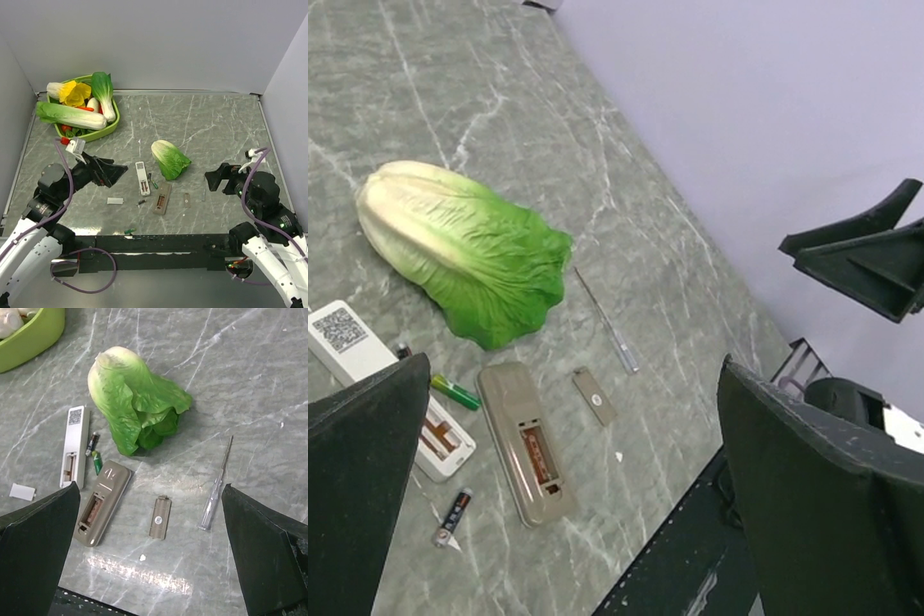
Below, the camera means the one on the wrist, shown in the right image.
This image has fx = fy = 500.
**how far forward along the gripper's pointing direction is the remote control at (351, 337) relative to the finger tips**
approximately 12.7 cm

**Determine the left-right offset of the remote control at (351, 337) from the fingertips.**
left by 16.7 cm

